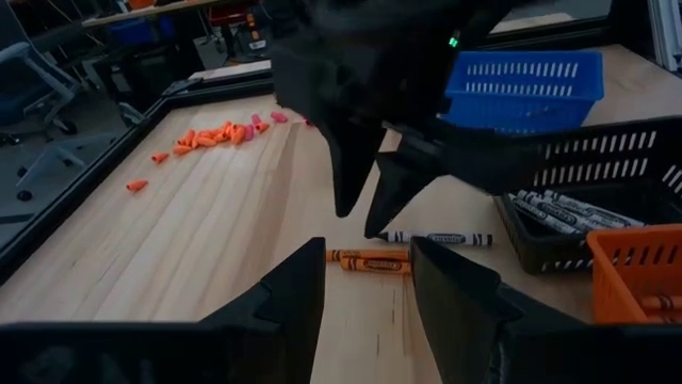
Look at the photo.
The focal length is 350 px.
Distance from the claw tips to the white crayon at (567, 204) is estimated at 9 inches.
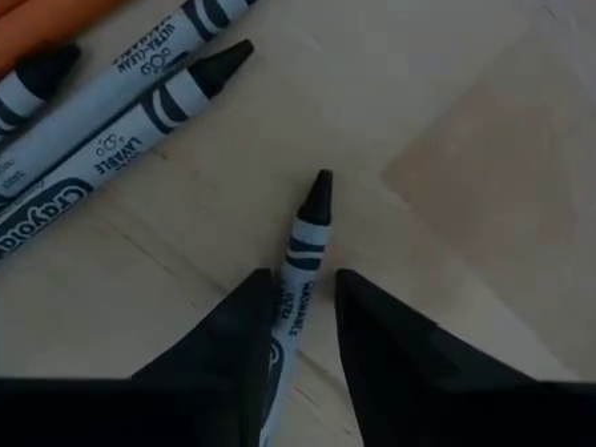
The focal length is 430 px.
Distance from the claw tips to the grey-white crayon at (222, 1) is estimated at 3 inches.
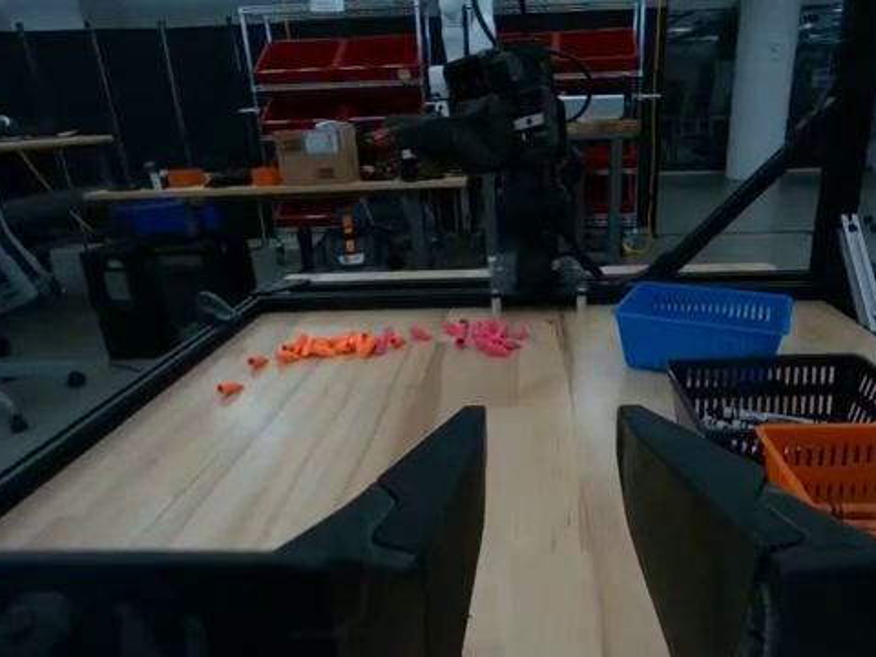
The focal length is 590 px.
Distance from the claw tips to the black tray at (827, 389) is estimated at 17 inches.
